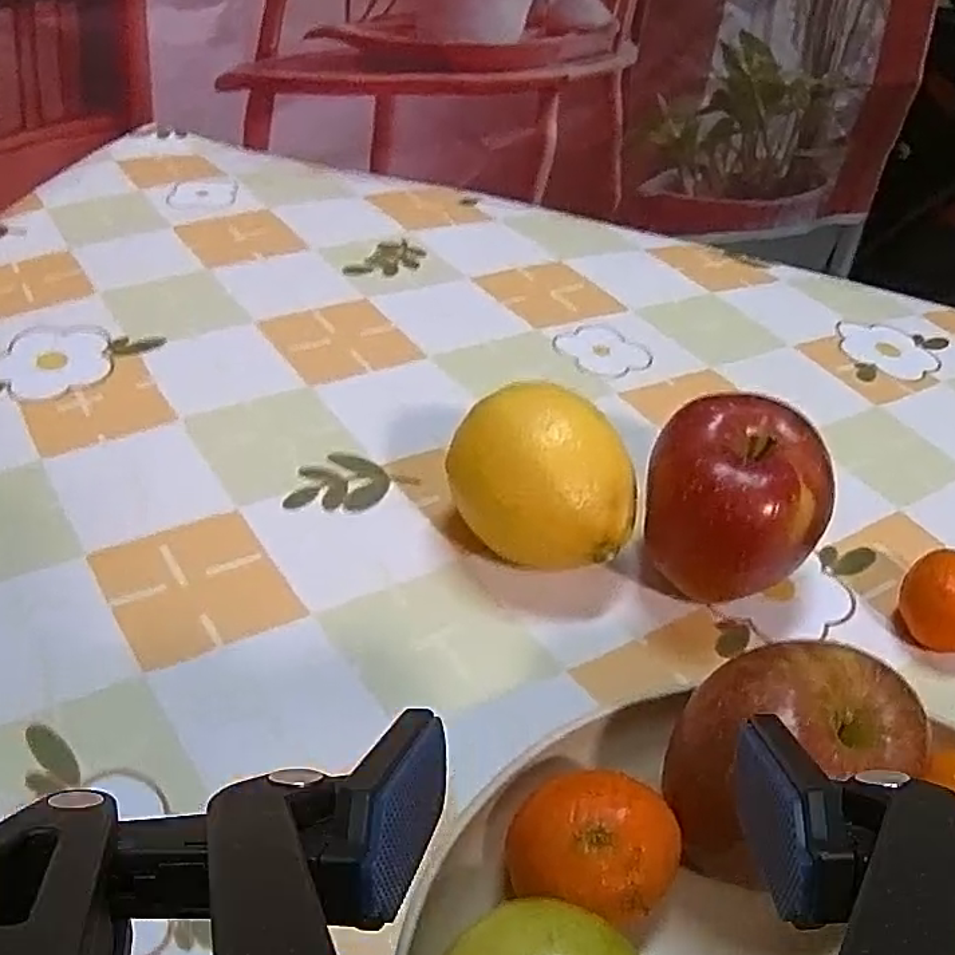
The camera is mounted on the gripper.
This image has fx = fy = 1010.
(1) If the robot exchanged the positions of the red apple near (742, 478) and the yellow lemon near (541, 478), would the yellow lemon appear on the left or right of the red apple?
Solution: Right.
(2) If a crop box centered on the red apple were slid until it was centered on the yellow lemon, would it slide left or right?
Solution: Left.
